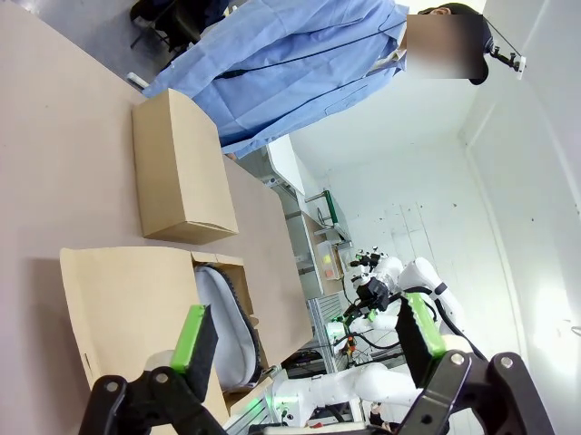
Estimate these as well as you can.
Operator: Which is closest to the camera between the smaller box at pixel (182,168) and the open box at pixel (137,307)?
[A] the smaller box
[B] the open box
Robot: B
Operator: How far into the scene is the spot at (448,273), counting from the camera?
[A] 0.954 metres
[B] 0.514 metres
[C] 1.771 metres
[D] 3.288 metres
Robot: D
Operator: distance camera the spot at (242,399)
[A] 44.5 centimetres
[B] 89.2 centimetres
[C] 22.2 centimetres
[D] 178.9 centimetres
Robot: A
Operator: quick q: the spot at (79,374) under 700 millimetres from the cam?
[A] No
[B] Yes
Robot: B
